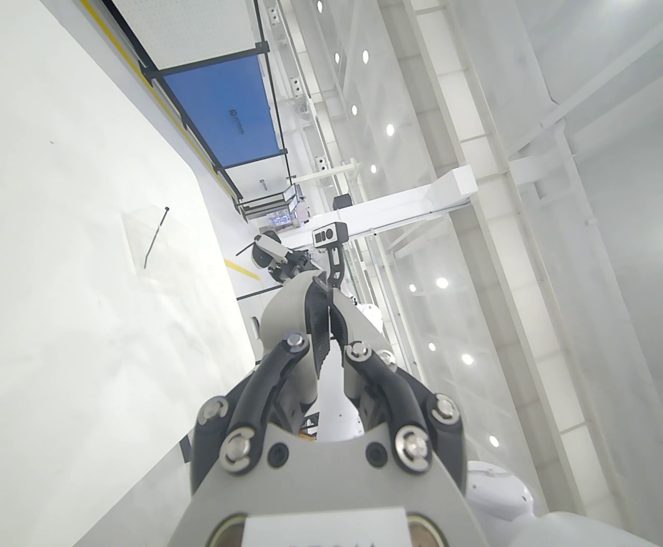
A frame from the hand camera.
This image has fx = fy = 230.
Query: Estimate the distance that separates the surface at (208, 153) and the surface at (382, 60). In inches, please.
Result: 125.3in.
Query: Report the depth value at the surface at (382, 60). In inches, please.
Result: 138.6in.
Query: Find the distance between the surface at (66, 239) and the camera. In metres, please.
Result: 0.228m.
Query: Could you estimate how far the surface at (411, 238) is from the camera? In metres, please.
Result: 4.060m.
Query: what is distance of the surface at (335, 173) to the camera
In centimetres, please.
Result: 431.9cm.
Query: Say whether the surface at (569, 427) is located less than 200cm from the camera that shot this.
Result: No.
